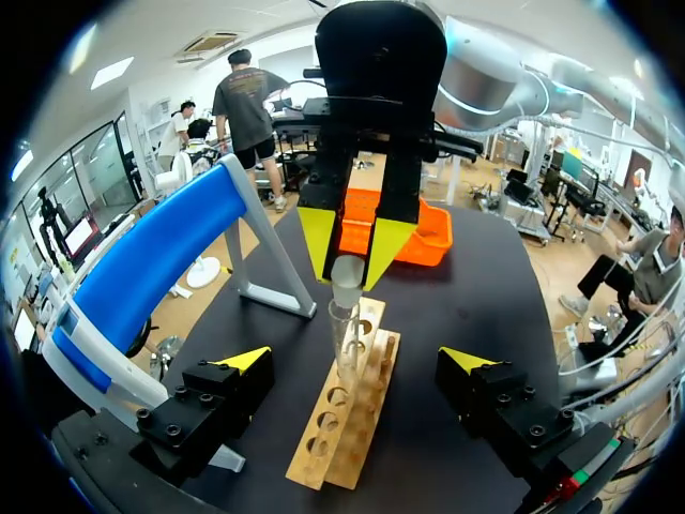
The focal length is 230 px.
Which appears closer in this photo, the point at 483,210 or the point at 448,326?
the point at 448,326

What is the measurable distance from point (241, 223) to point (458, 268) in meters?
2.154

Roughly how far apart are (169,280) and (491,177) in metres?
3.970

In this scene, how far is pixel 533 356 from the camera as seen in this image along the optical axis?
288 millimetres

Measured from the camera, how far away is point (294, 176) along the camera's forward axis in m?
2.482

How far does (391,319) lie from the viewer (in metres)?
0.373

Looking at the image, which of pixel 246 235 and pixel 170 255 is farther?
pixel 246 235

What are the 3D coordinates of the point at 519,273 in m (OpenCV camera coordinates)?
(0.394, 0.013, 0.432)

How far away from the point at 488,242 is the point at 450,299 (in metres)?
0.244

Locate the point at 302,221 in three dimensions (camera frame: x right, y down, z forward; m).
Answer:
(-0.025, -0.023, 0.109)

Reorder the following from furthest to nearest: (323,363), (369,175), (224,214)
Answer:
(369,175), (323,363), (224,214)

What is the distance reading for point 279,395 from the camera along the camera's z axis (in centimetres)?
28.0

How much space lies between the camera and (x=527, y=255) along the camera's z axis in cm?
47.8

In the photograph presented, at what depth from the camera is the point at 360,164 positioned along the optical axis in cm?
302.5

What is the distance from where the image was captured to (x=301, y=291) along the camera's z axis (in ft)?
1.143

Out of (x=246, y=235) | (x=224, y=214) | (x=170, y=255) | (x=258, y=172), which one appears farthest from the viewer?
(x=258, y=172)

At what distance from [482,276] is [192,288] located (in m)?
1.899

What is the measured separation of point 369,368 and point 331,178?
0.875 feet

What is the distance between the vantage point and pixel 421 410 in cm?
25.9

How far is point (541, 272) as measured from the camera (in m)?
1.433

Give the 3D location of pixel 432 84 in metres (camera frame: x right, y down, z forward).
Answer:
(0.044, -0.101, 0.089)

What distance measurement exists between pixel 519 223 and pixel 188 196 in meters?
2.357

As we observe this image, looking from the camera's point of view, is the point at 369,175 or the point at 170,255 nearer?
the point at 170,255
